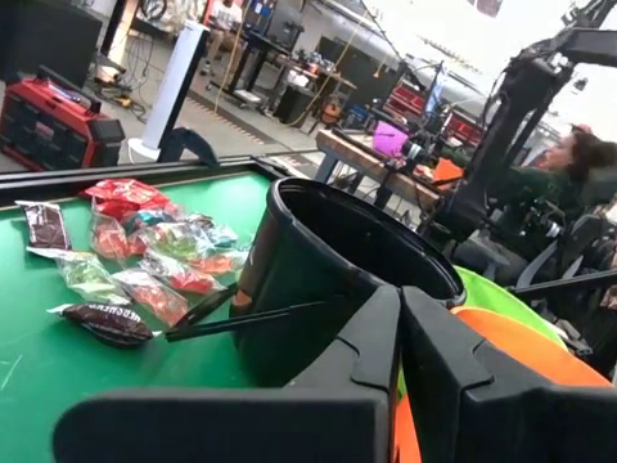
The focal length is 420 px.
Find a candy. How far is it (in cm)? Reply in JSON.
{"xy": [112, 322], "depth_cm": 28.5}
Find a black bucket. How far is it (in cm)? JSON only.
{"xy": [329, 265], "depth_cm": 23.6}
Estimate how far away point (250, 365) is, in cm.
32.0
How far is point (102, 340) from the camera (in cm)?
28.7
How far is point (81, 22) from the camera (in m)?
2.897
